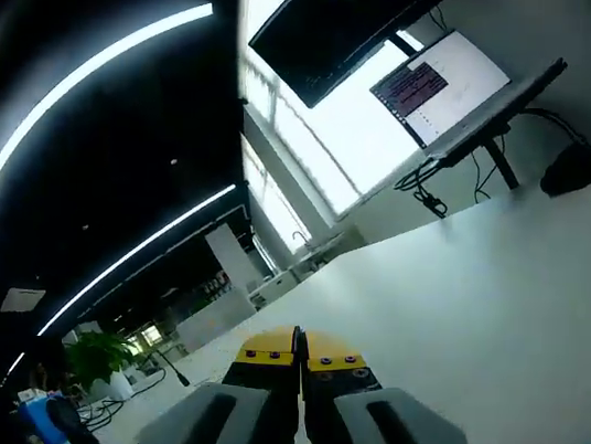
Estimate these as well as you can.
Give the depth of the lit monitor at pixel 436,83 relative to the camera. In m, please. ~0.450 m
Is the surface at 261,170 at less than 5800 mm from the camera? Yes
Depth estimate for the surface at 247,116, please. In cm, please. ~250.0 cm
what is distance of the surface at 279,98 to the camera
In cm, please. ~180.5 cm
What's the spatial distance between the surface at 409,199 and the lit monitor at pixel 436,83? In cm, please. ~79.9 cm
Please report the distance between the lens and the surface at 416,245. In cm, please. ~44.5 cm
